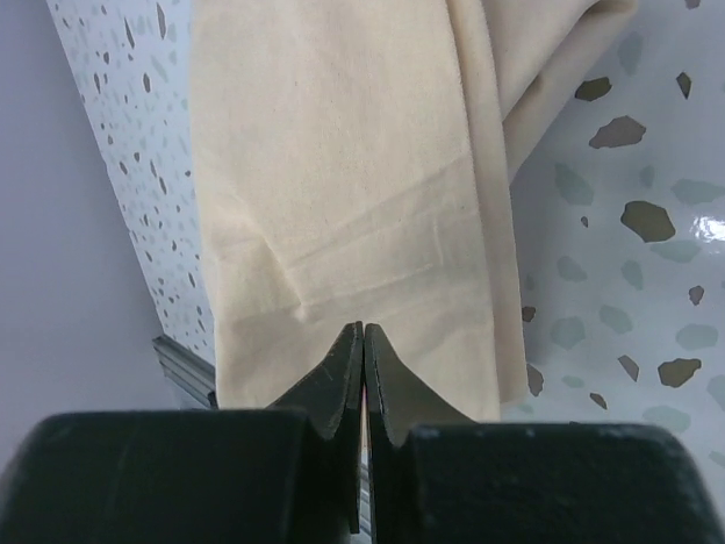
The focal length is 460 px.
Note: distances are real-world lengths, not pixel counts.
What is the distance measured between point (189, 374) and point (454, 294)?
62.8 cm

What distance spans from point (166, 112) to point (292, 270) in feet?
1.133

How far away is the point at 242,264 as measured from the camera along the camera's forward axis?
0.653 feet

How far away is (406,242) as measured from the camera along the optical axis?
6.61 inches

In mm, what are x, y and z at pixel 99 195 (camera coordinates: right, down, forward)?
(-390, -113, 678)

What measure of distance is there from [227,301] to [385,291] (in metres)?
0.072

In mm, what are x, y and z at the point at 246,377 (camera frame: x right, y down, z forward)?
(-55, 50, 218)

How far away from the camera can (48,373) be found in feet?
2.216

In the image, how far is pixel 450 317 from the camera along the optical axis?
0.187m

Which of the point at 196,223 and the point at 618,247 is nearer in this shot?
the point at 618,247

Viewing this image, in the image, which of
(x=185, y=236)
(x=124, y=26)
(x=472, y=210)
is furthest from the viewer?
(x=185, y=236)

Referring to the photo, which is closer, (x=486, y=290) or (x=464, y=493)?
(x=464, y=493)

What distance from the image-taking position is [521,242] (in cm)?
23.2

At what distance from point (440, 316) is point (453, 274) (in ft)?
0.073

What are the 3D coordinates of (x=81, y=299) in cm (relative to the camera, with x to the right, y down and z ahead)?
(-42.4, 4.1, 68.9)

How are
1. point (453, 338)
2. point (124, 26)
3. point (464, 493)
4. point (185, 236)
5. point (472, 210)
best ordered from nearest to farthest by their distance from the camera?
1. point (464, 493)
2. point (472, 210)
3. point (453, 338)
4. point (124, 26)
5. point (185, 236)

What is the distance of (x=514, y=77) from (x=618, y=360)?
15.1 centimetres

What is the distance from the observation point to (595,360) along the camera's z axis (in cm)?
22.6

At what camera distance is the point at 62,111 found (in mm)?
629

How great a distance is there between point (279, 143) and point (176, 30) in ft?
0.939

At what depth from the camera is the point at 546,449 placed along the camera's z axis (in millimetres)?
32

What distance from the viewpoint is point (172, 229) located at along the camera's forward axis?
54.9 cm

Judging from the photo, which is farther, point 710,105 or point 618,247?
point 618,247
